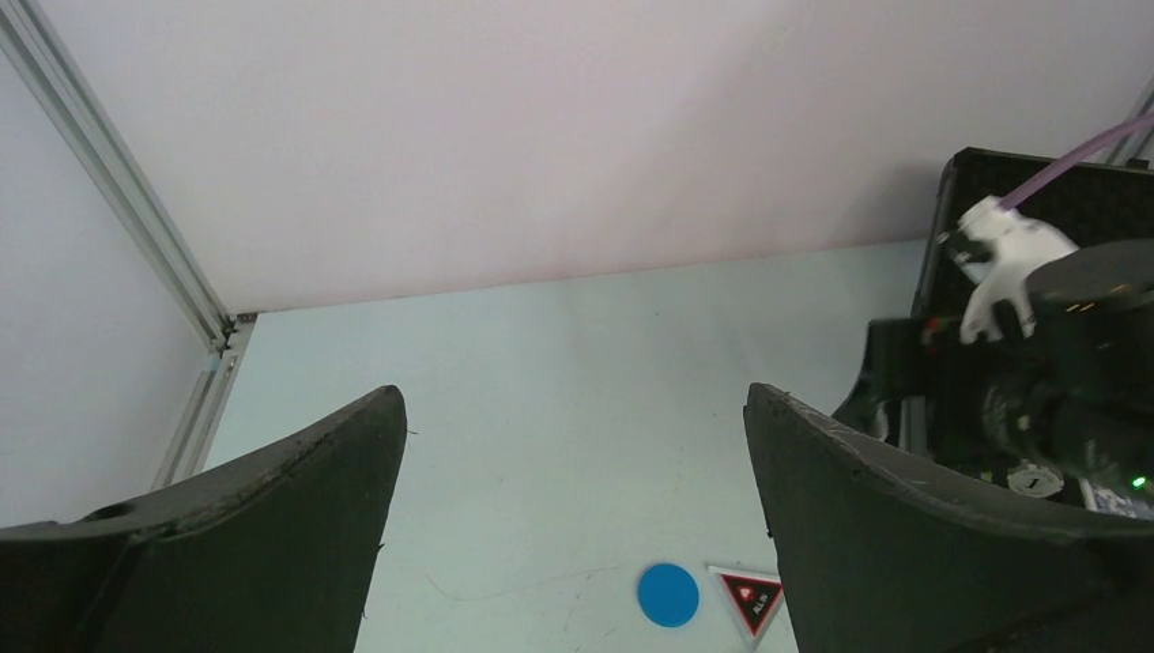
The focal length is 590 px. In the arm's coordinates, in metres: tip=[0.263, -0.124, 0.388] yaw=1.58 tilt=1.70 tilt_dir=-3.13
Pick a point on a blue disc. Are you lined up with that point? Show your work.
Blue disc: pixel (668, 595)
Spot straight below the gripper: below the picture
Error right in the picture ≈ 0.067 m
Error up in the picture ≈ 0.104 m
Picture right, in the arm's axes = (cos(yaw), sin(yaw)) = (cos(1.58), sin(1.58)) = (-0.009, 1.000)
Picture up, in the arm's axes = (-sin(yaw), cos(yaw)) = (-1.000, -0.009)
Move = error right × picture right + error up × picture up = 0.067 × (-0.009, 1.000) + 0.104 × (-1.000, -0.009) = (-0.105, 0.066) m
Target = tip + move = (0.263, -0.124) + (-0.105, 0.066) = (0.158, -0.058) m
Distance to move = √((-0.105)² + 0.066²) = 0.124 m
Lined up (within 0.02 m)? 0.124 ≥ 0.02, so no
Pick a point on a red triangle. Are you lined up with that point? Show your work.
Red triangle: pixel (753, 601)
Spot straight below the gripper: below the picture
Error right in the picture ≈ 0.135 m
Error up in the picture ≈ 0.099 m
Picture right, in the arm's axes = (cos(yaw), sin(yaw)) = (cos(1.58), sin(1.58)) = (-0.009, 1.000)
Picture up, in the arm's axes = (-sin(yaw), cos(yaw)) = (-1.000, -0.009)
Move = error right × picture right + error up × picture up = 0.135 × (-0.009, 1.000) + 0.099 × (-1.000, -0.009) = (-0.100, 0.134) m
Target = tip + move = (0.263, -0.124) + (-0.100, 0.134) = (0.163, 0.010) m
Distance to move = √((-0.100)² + 0.134²) = 0.167 m
Lined up (within 0.02 m)? 0.167 ≥ 0.02, so no
